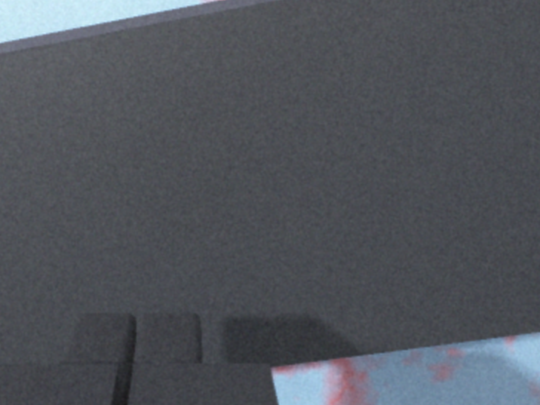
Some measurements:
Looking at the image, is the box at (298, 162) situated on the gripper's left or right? Right.
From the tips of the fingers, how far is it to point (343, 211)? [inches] About 2.6 inches straight-line.
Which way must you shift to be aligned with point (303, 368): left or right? My answer: right.
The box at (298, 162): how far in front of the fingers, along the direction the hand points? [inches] About 1.5 inches.
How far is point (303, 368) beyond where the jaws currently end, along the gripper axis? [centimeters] Approx. 9.8 centimeters.
